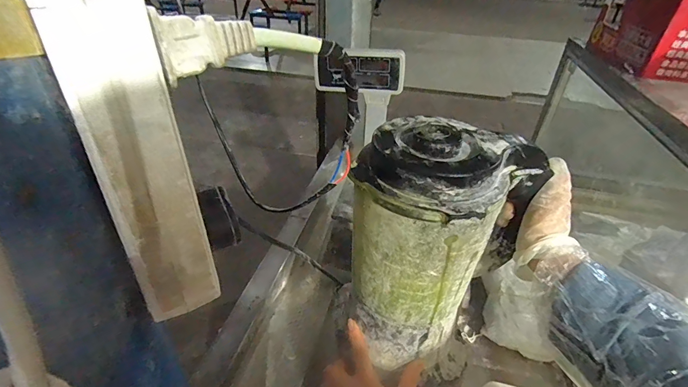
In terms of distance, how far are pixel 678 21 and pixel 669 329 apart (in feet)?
1.815

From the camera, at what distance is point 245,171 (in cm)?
274.4

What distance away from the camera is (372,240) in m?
0.350

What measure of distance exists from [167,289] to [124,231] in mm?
33

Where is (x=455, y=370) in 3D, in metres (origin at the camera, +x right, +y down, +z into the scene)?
(0.141, 0.224, 0.454)

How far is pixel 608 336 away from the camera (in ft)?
0.942

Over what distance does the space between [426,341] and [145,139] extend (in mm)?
385

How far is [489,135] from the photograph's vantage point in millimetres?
354

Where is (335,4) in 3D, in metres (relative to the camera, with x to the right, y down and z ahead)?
(-0.025, -0.573, 1.090)

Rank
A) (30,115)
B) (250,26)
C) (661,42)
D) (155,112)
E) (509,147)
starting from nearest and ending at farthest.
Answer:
(30,115), (155,112), (250,26), (509,147), (661,42)

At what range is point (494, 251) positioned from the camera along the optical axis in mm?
433

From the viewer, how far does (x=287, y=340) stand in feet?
2.246

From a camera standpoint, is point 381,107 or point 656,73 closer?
point 656,73

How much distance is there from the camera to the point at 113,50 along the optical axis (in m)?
0.116

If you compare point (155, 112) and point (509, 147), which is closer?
point (155, 112)

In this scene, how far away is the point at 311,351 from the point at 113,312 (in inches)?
23.45

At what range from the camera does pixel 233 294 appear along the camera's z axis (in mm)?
645

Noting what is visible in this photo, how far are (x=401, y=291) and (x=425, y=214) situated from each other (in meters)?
0.104

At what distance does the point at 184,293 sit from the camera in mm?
161

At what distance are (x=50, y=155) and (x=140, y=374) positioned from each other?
10.7cm

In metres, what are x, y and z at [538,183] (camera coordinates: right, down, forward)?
(0.197, -0.010, 0.364)

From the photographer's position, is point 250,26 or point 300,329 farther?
point 300,329

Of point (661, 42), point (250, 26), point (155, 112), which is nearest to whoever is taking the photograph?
point (155, 112)
